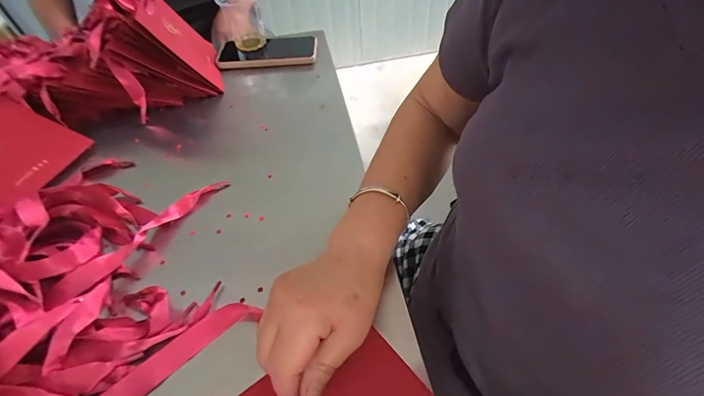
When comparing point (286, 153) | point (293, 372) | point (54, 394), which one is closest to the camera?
point (293, 372)

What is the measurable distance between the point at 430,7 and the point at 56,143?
1.985ft

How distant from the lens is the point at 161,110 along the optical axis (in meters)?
0.503

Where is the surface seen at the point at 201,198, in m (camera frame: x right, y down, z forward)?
(-0.169, 0.001, 0.389)

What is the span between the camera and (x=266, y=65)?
1.850 ft

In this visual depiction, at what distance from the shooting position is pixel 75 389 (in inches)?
10.09

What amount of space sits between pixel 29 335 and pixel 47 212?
13.8 cm

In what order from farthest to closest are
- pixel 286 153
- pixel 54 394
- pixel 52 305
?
pixel 286 153 > pixel 52 305 > pixel 54 394

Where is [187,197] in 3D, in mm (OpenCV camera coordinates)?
(-183, -1, 385)

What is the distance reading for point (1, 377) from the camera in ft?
0.844

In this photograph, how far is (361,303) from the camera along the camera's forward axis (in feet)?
0.813

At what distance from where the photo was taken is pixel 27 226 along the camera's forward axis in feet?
1.143

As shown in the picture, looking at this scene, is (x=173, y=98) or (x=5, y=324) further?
(x=173, y=98)

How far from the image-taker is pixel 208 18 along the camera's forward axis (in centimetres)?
97.1

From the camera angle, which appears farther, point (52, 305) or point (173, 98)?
point (173, 98)

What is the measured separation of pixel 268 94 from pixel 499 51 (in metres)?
0.373

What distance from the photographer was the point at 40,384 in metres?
0.252

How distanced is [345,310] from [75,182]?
0.384 m

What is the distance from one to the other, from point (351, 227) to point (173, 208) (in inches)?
8.36

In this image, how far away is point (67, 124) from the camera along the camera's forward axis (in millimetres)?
474

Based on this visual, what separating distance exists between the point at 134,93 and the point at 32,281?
0.924ft

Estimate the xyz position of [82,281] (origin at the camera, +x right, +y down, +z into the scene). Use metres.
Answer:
(-0.244, 0.075, 0.314)
